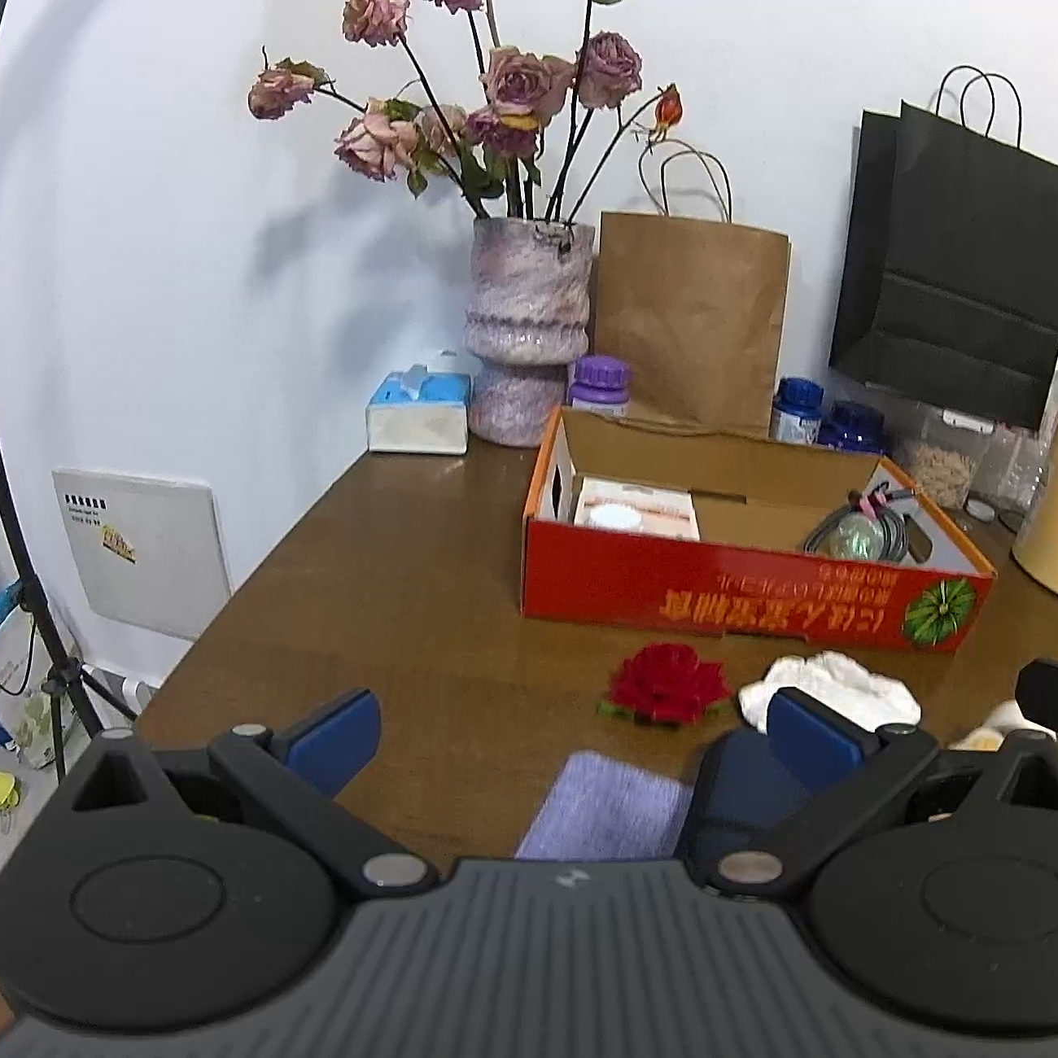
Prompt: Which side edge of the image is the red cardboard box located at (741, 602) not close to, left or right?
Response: left

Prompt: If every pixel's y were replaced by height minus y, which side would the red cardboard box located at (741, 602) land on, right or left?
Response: right

